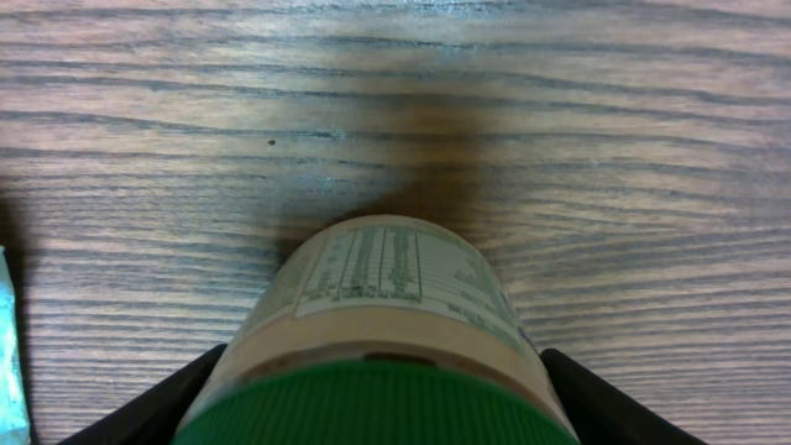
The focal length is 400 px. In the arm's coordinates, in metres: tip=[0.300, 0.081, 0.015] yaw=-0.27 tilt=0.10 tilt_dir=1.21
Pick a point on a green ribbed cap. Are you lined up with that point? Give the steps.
Green ribbed cap: at (359, 402)
Going straight down, the gripper lands at: (391, 312)
Gap right in the picture: about -0.004 m
Gap up in the picture: about 0.026 m (measured parallel to the ground, though from here the point appears below the landing spot)
Picture right, in the arm's axes = (cos(yaw), sin(yaw)) = (cos(-0.27), sin(-0.27)) = (0.964, -0.267)
Picture up, in the arm's axes = (-sin(yaw), cos(yaw)) = (0.267, 0.964)
Move = gap right * picture right + gap up * picture up = -0.004 * (0.964, -0.267) + 0.026 * (0.267, 0.964) = (0.003, 0.026) m
New position = tip + move = (0.300, 0.081) + (0.003, 0.026) = (0.303, 0.107) m
Length of the move = sqrt(0.003^2 + 0.026^2) = 0.026 m
Lined up (within 0.02 m)? 0.026 >= 0.02, so no
